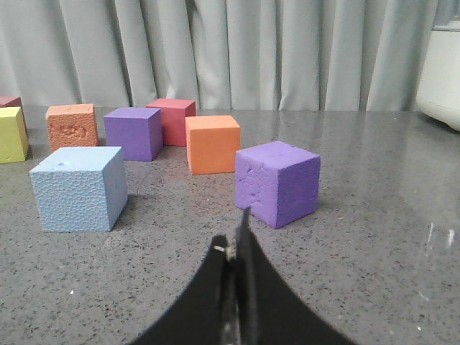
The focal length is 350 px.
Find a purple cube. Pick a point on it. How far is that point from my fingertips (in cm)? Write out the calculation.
Where the fingertips would meet: pixel (236, 261), depth ≈ 11.7 cm
Purple cube: pixel (278, 182), depth ≈ 30.2 cm
Ahead = object depth − fingertip depth = 30.2 − 11.7 = 18.5 cm
Right of the fingertips ≈ 4.0 cm
Down from the fingertips ≈ -1.7 cm
Distance = √(ahead² + right² + down²) = √(18.5² + 4.0² + (-1.7)²) = 19.0 cm
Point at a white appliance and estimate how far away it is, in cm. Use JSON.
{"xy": [442, 72], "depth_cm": 59.1}
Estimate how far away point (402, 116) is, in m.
0.722
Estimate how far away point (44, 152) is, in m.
0.506
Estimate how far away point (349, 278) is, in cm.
25.9
